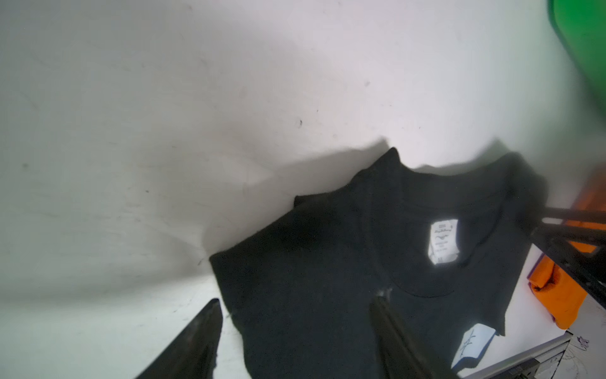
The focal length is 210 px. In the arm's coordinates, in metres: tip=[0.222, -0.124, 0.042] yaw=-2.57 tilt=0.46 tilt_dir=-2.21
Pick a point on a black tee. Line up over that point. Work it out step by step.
Black tee: at (327, 262)
Going straight down, the gripper lands at: (280, 272)
Gap right in the picture ≈ 0.028 m
Gap up in the picture ≈ -0.001 m
Picture right, in the arm's axes = (cos(yaw), sin(yaw)) = (cos(-2.57), sin(-2.57)) = (-0.841, -0.541)
Picture up, in the arm's axes = (-sin(yaw), cos(yaw)) = (0.541, -0.841)
Move = gap right × picture right + gap up × picture up = 0.028 × (-0.841, -0.541) + (-0.001) × (0.541, -0.841) = (-0.024, -0.014) m
Goal = tip + move = (0.222, -0.124) + (-0.024, -0.014) = (0.198, -0.138) m
Distance to move = √((-0.024)² + (-0.014)²) = 0.028 m
Lined up already (within 0.02 m)? 0.028 ≥ 0.02, so no
